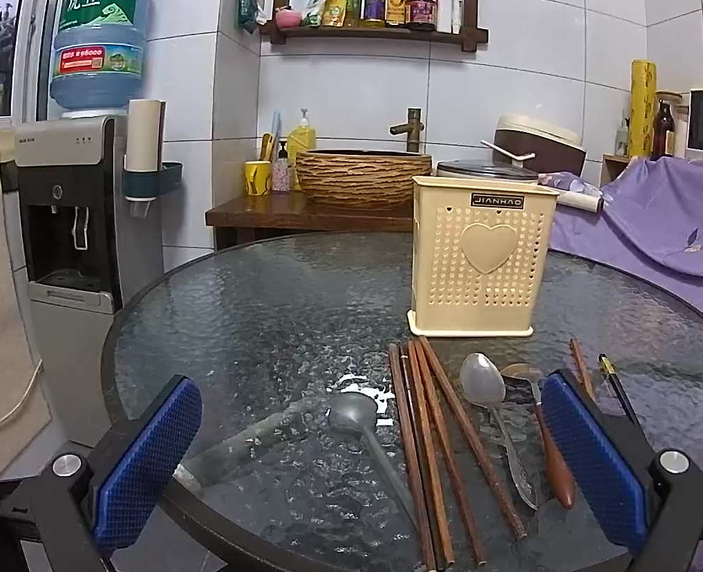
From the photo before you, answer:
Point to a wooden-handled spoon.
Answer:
[547,438]

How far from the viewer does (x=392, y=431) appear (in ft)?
0.956

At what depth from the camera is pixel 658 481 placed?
6.1 centimetres

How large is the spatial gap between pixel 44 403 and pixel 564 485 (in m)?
1.324

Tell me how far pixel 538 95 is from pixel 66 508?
5.244ft

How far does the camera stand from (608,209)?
90.7cm

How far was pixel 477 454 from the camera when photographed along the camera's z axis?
0.259 metres

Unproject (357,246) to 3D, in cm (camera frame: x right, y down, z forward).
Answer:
(1.1, -7.0, 75.9)

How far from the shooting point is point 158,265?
1134 mm

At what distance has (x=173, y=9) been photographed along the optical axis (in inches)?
35.98

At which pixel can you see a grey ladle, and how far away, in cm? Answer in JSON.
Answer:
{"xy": [367, 431], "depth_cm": 29.1}

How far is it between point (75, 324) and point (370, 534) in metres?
1.029

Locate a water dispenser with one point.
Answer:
(73, 203)

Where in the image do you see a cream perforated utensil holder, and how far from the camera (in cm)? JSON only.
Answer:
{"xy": [477, 259], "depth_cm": 39.7}

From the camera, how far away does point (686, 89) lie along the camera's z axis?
0.985m

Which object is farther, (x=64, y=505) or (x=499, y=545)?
(x=499, y=545)

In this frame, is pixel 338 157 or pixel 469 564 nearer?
pixel 469 564

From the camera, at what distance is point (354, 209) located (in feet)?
3.530

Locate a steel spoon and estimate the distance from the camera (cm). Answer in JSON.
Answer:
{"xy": [488, 397], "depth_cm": 31.4}

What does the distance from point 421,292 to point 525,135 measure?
0.945 metres

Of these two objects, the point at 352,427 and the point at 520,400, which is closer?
the point at 352,427

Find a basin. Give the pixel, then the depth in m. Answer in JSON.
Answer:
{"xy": [363, 176], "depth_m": 1.021}

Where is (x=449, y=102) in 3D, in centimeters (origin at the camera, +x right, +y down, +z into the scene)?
(33.5, -62.7, 133.4)
